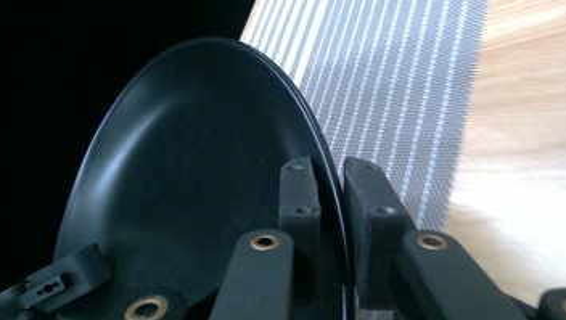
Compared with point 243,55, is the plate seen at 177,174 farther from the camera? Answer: yep
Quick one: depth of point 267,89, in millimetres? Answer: 141 mm
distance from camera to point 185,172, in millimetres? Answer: 184 mm
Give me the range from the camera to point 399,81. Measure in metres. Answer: 0.217 m
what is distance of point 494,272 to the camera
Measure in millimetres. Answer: 135 mm
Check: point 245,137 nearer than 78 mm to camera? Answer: nope
